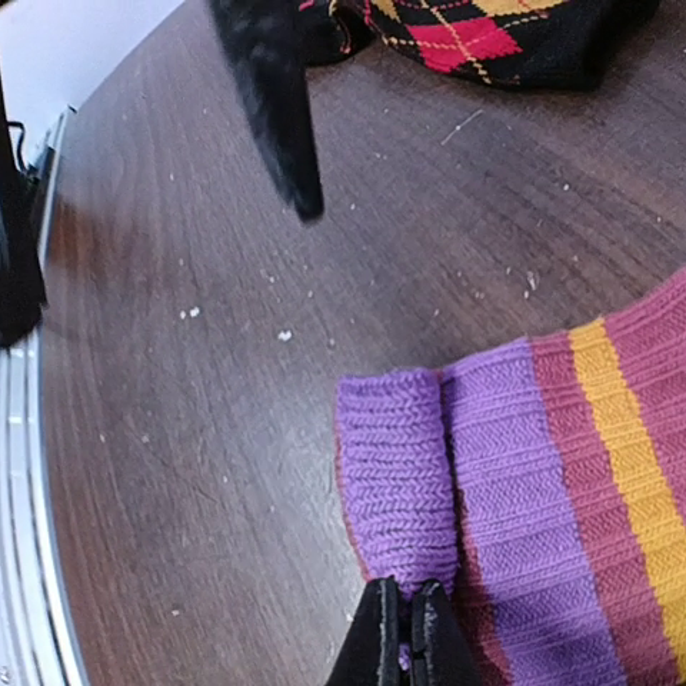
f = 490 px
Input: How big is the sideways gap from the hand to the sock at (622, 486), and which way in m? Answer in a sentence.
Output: Centering the tool tip on the sock at (622, 486) calls for a sideways translation of 0.042 metres right.
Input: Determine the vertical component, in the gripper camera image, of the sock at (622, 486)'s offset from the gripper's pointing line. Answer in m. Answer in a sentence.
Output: According to the wrist camera, the sock at (622, 486) sits relative to the claw's center line at 0.026 metres up.
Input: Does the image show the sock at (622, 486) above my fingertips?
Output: Yes.
